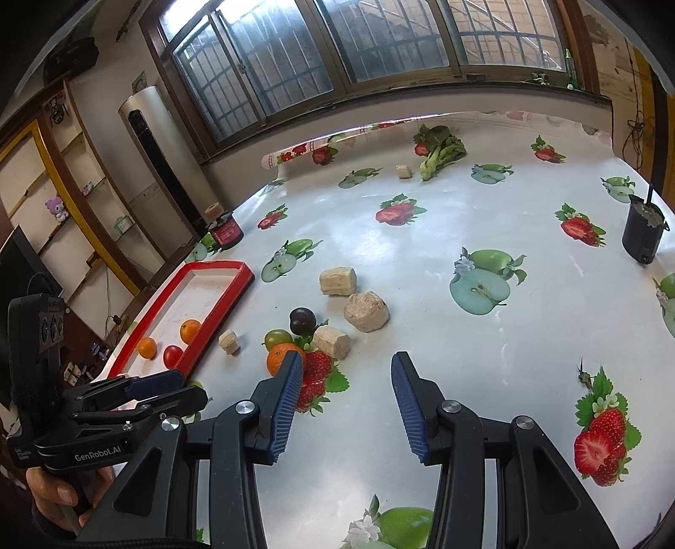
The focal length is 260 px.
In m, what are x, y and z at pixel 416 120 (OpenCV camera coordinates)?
(0.150, -0.357, 0.444)

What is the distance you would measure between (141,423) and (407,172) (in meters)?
0.489

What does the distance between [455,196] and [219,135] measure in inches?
88.32

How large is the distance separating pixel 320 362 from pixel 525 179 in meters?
0.416

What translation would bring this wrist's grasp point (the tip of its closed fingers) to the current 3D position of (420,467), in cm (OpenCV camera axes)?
(5.1, 8.4, 1.3)

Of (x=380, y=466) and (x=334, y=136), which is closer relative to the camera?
(x=380, y=466)

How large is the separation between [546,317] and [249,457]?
0.237m

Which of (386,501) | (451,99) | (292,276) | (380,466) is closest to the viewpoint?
(386,501)

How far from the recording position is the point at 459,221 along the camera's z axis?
30.1 cm

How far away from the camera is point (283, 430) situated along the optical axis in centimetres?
7.9

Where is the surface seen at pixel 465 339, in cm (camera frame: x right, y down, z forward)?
(10.1, 4.0, 19.7)

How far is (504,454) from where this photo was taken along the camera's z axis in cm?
6.0

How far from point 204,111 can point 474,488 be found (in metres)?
2.504

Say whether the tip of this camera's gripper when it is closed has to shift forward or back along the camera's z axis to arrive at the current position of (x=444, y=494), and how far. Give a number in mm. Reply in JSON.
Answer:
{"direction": "back", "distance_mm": 84}

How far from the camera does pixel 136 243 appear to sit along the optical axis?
5.296 ft

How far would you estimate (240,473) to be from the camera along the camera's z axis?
5.0 cm

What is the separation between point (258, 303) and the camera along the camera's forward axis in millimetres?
324

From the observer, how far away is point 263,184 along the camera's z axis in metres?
1.780

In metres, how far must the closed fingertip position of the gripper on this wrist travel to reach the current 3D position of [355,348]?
0.102

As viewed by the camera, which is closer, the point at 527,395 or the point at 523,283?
the point at 527,395

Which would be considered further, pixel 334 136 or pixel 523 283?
pixel 334 136

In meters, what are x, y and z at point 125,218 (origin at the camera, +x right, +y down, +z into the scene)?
(-1.717, -0.569, 1.444)

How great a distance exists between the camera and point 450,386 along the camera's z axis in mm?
176

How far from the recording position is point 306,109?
1.298 meters

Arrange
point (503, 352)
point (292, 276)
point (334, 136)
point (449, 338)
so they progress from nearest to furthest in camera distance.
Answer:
1. point (503, 352)
2. point (449, 338)
3. point (292, 276)
4. point (334, 136)

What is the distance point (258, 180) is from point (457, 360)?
1952 mm

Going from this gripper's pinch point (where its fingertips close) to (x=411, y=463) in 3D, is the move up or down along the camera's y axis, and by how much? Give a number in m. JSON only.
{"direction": "down", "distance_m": 0.082}
